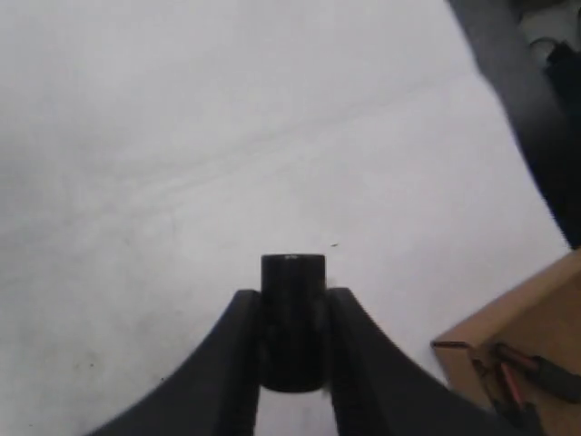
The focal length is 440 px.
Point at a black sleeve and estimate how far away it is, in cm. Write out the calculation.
Position in the image: (292, 272)
Edge pixels: (293, 254), (293, 392)
Apparent size = 392 - 254 = 138 px
True size ≈ 3.2 cm
Depth = focal length * true size / apparent size = 440 * 3.2 / 138 = 10.2 cm
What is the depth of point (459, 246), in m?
0.374
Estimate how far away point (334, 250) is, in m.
0.342
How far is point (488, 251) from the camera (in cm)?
38.0
